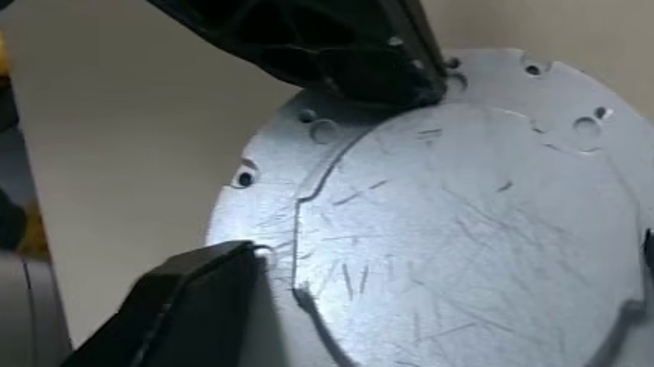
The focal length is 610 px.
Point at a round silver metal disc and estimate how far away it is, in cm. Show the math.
Position in the image: (458, 363)
Edges: (258, 294), (653, 294)
Size in the image = 653 - 258 = 395 px
Physical size ≈ 6.2 cm
Depth = focal length × physical size / size in the image = 610 × 6.2 / 395 = 9.6 cm
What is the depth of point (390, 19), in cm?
9.4
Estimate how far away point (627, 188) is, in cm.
10.3
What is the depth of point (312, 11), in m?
0.094
